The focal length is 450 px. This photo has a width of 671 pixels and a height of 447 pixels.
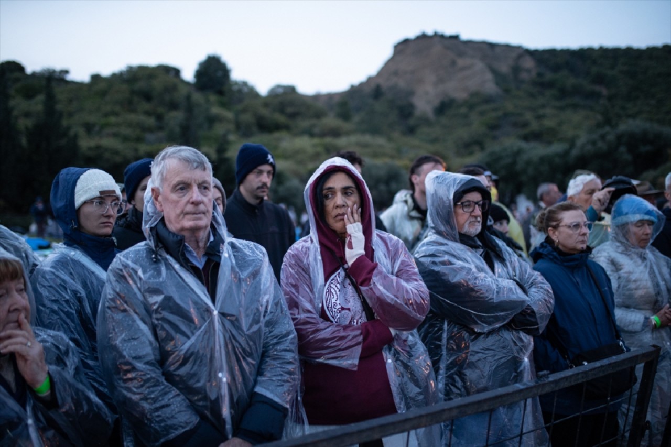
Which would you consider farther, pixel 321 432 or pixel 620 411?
pixel 620 411

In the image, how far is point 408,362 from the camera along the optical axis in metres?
2.18

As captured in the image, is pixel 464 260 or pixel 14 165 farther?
pixel 14 165

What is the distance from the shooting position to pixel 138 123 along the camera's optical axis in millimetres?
56500

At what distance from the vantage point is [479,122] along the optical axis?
75.8 m

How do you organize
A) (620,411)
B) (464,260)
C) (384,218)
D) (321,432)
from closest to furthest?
(321,432)
(464,260)
(620,411)
(384,218)

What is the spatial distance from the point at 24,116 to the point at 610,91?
75.7 m

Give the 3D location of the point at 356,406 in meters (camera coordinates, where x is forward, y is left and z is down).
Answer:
(2.03, -0.09, 0.82)

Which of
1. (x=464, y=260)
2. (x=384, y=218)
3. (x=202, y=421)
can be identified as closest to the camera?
(x=202, y=421)

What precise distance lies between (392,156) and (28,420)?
57.4m

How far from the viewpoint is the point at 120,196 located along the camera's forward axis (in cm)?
253

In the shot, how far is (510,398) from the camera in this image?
5.84ft

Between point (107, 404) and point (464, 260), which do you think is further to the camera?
point (464, 260)

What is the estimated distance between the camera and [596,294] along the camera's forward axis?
2990 millimetres

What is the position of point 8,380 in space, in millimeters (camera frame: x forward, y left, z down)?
(1669, 1208, 580)

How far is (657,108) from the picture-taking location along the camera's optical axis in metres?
43.8

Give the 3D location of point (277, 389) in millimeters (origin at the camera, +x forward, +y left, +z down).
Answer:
(1903, 244, 699)

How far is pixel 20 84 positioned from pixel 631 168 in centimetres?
7138

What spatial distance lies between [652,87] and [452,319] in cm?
6371

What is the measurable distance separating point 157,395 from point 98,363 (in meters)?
0.60

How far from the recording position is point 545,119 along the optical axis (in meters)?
66.7

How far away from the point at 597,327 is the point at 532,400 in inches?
28.5

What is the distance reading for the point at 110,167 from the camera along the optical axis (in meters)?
38.4
